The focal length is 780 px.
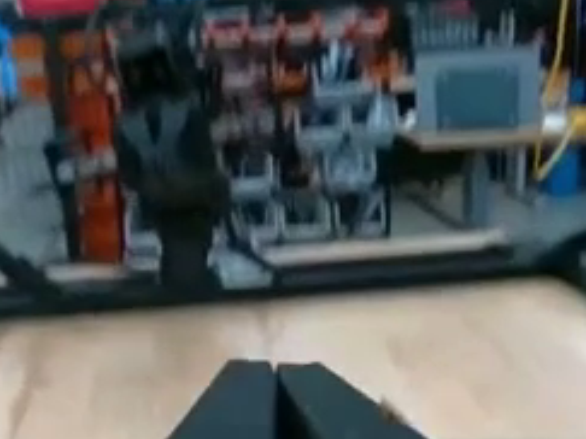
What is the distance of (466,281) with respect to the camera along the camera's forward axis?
79.8cm

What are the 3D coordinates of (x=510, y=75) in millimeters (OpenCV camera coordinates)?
(597, -400, 2316)

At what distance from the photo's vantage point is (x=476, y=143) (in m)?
2.29

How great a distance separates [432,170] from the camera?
2554mm

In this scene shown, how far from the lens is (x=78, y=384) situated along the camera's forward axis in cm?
59.2

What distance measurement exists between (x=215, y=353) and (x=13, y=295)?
0.24 m

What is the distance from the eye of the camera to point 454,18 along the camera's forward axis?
3.87 meters

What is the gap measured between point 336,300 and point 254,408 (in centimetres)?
67.8

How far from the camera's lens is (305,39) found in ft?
7.26

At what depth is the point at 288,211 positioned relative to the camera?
2243 mm

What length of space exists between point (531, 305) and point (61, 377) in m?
0.42

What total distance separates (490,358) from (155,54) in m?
0.35

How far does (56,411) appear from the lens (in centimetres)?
55.2

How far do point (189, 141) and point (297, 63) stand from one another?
168.6cm

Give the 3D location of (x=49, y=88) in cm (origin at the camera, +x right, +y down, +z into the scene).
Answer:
(-78.7, -42.3, 248.8)

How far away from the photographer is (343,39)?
2.23 metres

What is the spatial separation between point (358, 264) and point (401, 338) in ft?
0.52

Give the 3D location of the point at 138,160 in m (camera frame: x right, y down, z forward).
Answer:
(-0.113, -0.043, 0.566)
